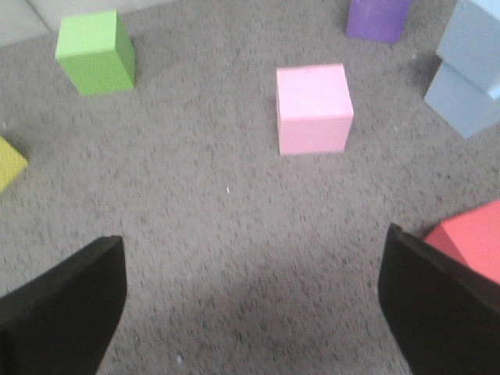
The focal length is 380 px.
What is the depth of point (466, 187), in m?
0.346
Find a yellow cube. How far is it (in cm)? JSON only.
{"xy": [12, 163], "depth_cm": 37.6}
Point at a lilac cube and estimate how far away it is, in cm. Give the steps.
Position in the image: (376, 19)
Endpoints: (349, 13), (404, 22)
Size in the image = sqrt((404 - 349)^2 + (22 - 13)^2) = 56 px
True size: about 6.0 cm
Depth = focal length * true size / size in the image = 380 * 6.0 / 56 = 40.7 cm
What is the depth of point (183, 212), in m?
0.353
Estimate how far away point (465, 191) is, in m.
0.344
